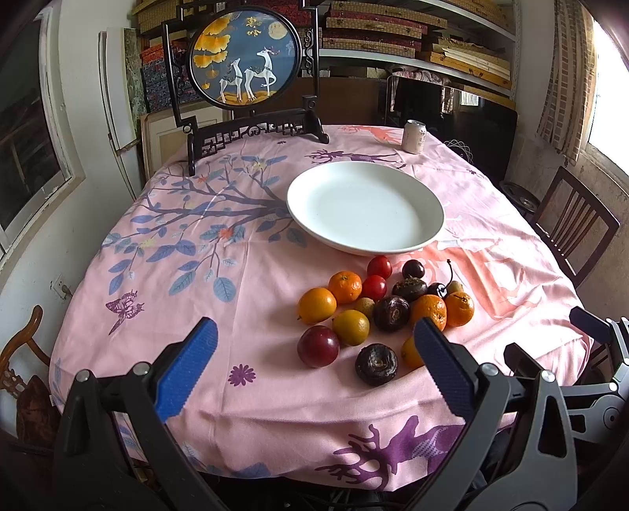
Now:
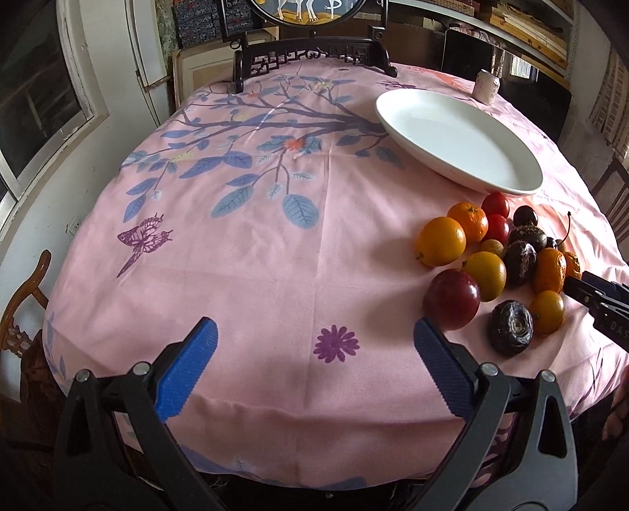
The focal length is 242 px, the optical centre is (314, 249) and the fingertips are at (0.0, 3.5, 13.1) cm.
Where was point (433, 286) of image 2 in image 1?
[301, 339]
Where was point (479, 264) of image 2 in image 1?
[340, 321]
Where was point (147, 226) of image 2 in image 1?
[126, 299]
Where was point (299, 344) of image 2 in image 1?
[220, 376]
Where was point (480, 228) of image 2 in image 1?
[350, 291]
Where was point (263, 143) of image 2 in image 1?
[205, 232]
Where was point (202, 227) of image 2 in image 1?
[163, 303]
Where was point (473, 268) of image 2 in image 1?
[336, 324]
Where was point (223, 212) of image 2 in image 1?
[176, 291]
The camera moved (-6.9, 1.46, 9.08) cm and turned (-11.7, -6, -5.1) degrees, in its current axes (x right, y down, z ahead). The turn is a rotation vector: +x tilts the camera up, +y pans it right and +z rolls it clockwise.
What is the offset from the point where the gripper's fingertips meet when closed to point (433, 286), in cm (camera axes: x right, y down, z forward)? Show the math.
In image 1: (301, 339)
Lens distortion: too large to triangulate
Depth by eye ≈ 13.6 cm
Right of the camera ≈ 7.4 cm
Down from the camera ≈ 2.3 cm
From the fingertips = (right, down, depth) - fingertips = (7.4, 2.3, 13.6) - (0.0, 3.5, 13.1) = (7.4, -1.2, 0.5) cm
Would closing now pinch that exact spot? no
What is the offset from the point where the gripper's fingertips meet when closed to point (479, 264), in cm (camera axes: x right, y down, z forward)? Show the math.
In image 1: (340, 321)
Lens distortion: too large to triangulate
Depth by eye ≈ 13.9 cm
Right of the camera ≈ 11.4 cm
Down from the camera ≈ 1.1 cm
From the fingertips = (right, down, depth) - fingertips = (11.4, 1.1, 13.9) - (0.0, 3.5, 13.1) = (11.4, -2.4, 0.8) cm
Would closing now pinch that exact spot? no
